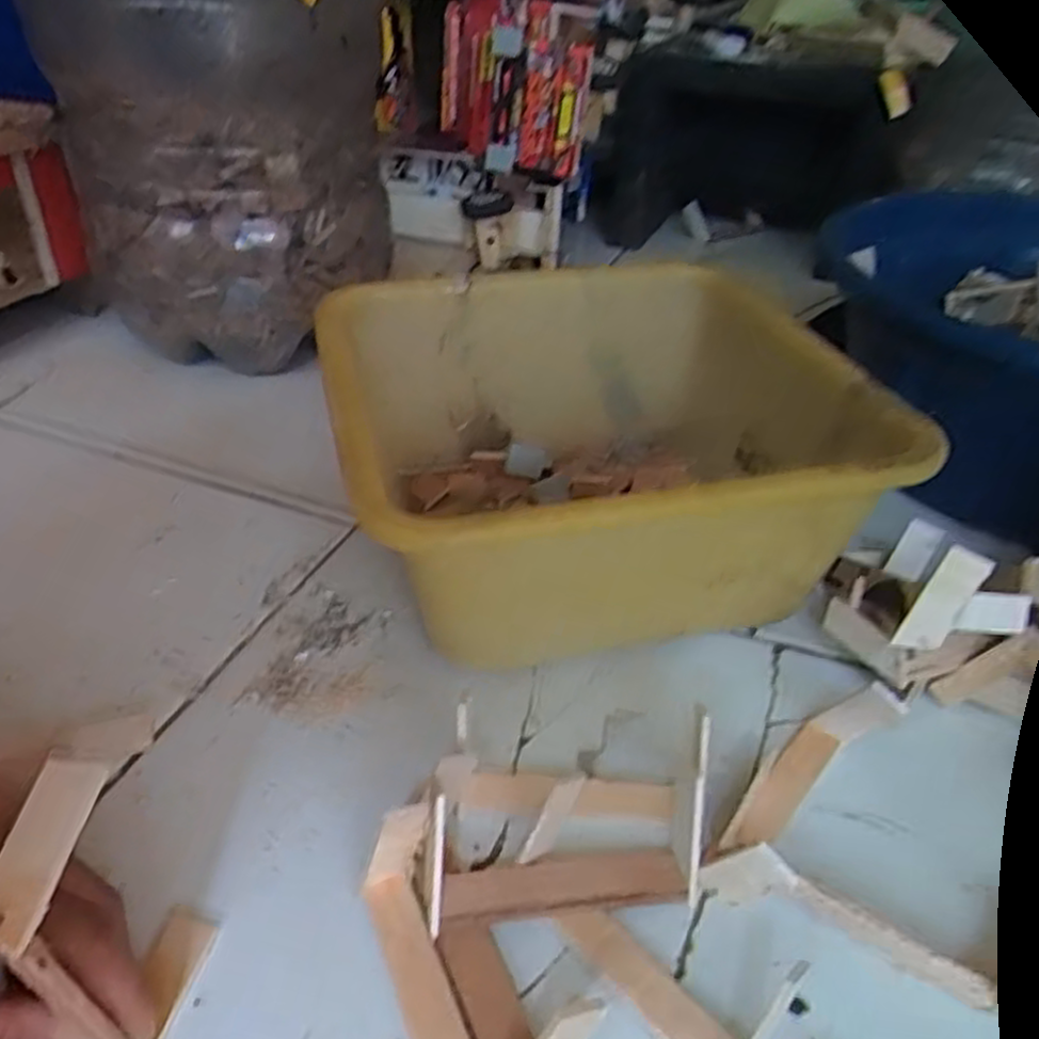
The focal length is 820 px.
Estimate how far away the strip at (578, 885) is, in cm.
31.5
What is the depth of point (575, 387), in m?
0.416
